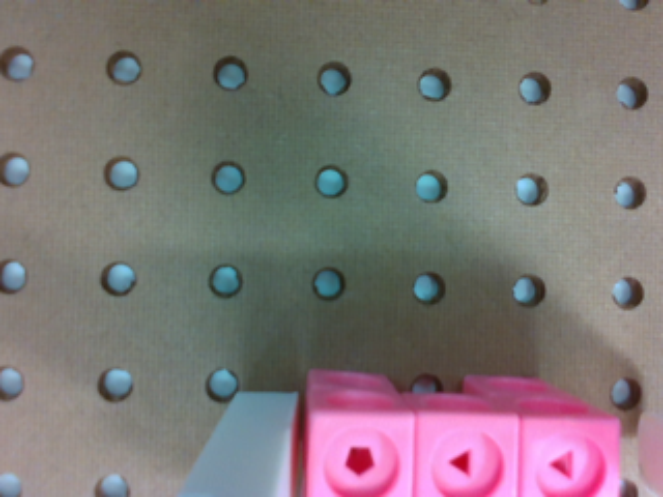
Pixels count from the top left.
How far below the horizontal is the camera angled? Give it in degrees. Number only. 86
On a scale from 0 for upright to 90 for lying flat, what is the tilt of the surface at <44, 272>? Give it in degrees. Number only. 90
